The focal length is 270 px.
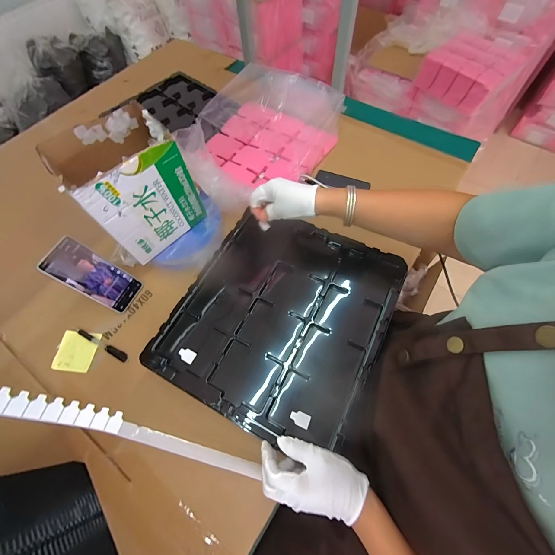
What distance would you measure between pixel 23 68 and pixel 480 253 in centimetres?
255.2

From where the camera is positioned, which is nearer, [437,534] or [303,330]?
[437,534]

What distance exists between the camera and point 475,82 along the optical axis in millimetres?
1142

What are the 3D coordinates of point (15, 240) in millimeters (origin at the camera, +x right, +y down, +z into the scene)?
(-619, -87, 640)

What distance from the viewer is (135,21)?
5.633 feet

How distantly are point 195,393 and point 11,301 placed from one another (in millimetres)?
499

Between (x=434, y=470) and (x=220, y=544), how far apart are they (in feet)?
1.09

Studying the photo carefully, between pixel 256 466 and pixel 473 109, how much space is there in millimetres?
1637

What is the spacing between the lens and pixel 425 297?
0.85m

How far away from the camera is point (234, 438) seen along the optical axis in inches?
18.76

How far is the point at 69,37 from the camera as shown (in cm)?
177.4

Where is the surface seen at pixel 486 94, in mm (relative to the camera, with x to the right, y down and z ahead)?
(906, -796, 1172)

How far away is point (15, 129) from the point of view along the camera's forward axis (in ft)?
5.36

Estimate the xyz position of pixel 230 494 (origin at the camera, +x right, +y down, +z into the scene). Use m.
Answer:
(-0.075, 0.347, 0.433)

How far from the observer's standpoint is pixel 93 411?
39.0 centimetres

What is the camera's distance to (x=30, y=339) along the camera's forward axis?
54.8cm

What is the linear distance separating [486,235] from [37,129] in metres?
1.22

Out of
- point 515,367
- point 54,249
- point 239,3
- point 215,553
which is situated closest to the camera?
point 515,367

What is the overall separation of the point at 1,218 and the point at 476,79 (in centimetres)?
174.1

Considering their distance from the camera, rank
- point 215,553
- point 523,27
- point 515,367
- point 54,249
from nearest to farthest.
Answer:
point 515,367 → point 215,553 → point 54,249 → point 523,27

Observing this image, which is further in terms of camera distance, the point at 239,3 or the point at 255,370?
the point at 239,3

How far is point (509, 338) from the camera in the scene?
9.00 inches
